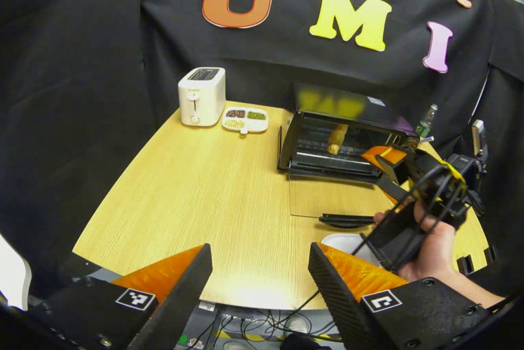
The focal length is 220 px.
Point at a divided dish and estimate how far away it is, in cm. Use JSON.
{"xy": [245, 119], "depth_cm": 72.1}
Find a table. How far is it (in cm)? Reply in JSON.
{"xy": [214, 193], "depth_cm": 46.9}
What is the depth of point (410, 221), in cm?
20.9
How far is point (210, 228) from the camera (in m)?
0.40
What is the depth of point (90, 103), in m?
0.56
